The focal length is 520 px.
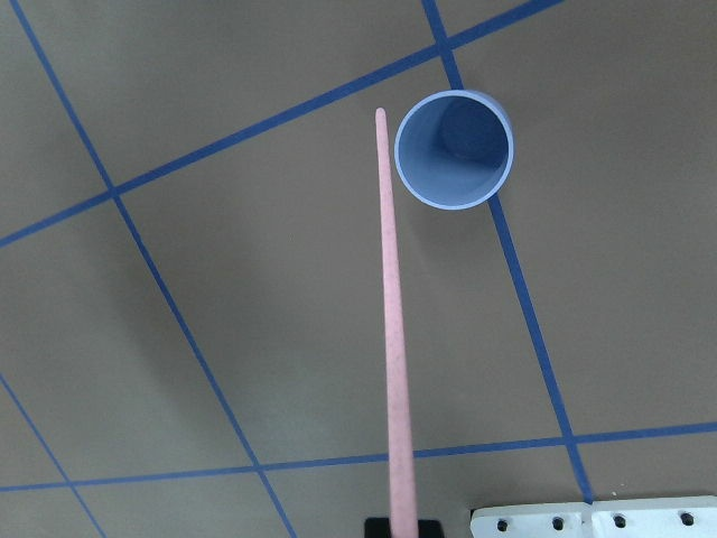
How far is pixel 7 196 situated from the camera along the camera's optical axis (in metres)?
0.651

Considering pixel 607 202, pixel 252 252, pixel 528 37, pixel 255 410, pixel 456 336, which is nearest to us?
pixel 528 37

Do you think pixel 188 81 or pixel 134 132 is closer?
pixel 188 81

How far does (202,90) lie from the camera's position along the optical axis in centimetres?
50.4

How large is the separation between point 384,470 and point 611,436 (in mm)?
257

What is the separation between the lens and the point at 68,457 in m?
0.840

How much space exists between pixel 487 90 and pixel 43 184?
1.731 ft

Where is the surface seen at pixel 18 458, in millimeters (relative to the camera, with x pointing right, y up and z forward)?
(-593, -333, 896)

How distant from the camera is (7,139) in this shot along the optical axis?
0.613m

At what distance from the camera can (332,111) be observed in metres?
0.469

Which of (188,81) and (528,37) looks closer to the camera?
(528,37)

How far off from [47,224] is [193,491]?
1.399 ft

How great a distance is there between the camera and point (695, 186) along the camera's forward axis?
15.66 inches

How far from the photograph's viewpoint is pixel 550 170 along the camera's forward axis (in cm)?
42.8

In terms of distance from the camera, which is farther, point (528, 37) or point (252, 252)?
point (252, 252)

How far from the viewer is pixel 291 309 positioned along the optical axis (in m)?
0.573

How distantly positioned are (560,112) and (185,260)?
420 mm

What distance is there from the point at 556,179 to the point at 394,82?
158mm

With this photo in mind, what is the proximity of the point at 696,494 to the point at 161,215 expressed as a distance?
0.619 metres

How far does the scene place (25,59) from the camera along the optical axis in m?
0.561

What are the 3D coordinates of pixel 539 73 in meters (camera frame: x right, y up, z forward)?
(0.140, 0.151, 0.403)

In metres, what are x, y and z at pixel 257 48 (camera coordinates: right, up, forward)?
(-0.093, 0.198, 0.470)

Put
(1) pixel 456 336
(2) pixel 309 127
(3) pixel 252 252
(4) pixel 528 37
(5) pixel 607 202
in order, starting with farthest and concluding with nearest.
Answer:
1. (3) pixel 252 252
2. (1) pixel 456 336
3. (2) pixel 309 127
4. (5) pixel 607 202
5. (4) pixel 528 37
